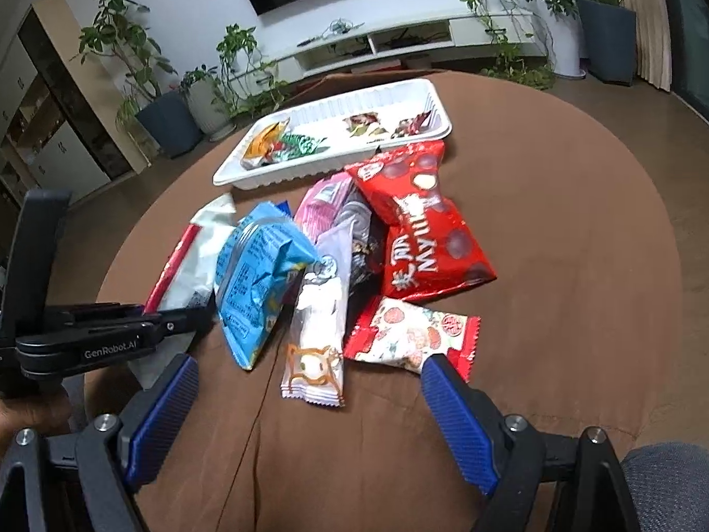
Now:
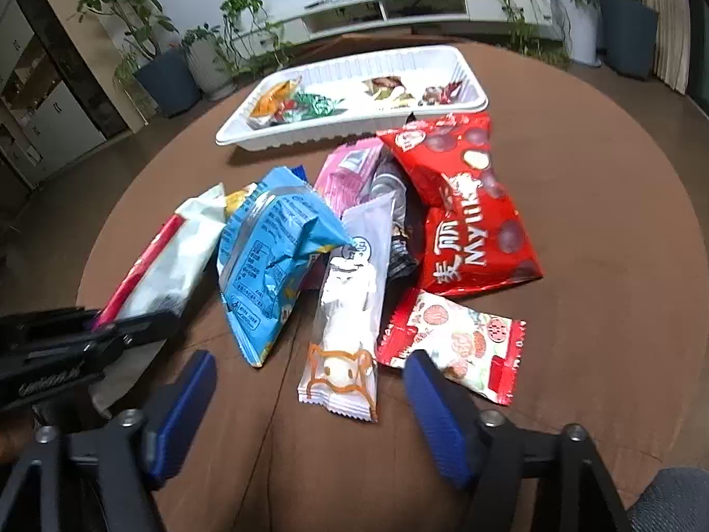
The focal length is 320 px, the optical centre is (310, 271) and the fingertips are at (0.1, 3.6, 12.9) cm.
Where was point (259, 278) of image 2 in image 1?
[247, 294]
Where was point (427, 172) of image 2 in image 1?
[383, 196]
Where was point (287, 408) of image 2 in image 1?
[272, 403]
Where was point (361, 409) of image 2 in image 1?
[331, 397]
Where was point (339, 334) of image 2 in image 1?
[312, 335]
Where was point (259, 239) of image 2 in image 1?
[246, 262]
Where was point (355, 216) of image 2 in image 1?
[325, 239]
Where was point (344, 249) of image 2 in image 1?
[315, 266]
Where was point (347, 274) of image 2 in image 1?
[318, 286]
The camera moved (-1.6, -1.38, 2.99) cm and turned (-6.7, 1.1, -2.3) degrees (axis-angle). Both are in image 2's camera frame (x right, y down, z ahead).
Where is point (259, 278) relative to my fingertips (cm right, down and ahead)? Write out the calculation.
In image 1: (247, 294)
Lens distortion: small
Corrected for the turn = (247, 294) rotated by (6.7, -1.1, 2.3) degrees = (241, 254)
Disparity in y = 254 - 278 = -24 px
Pixels from centre = 254 - 271 = -17 px
Depth = (focal length * move down - pixels from centre * move ahead) / disparity = (320 * (-1.38) - (-17) * 2.99) / (-24) = (-441.6 - (-50.83)) / (-24) = -390.77 / (-24) = 16.3 cm
Right of the camera = (x - centre x) * depth / focal length = (259 - 310) * 16.3 / 320 = -2.6 cm
Down from the camera = (y - centre y) * depth / focal length = (278 - 271) * 16.3 / 320 = 0.4 cm
Offset = (right, down, depth) - fingertips = (-2.6, 0.4, 16.3) - (0.1, 3.6, 12.9) = (-2.7, -3.2, 3.4) cm
Between the fingers? no
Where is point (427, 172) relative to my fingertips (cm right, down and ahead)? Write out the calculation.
In image 1: (383, 196)
Lens distortion: too large to triangulate
Depth by eye ≈ 14.0 cm
Right of the camera ≈ 5.6 cm
Down from the camera ≈ -4.7 cm
Offset = (right, down, depth) - fingertips = (5.6, -4.7, 14.0) - (0.1, 3.6, 12.9) = (5.5, -8.3, 1.1) cm
Between the fingers? no
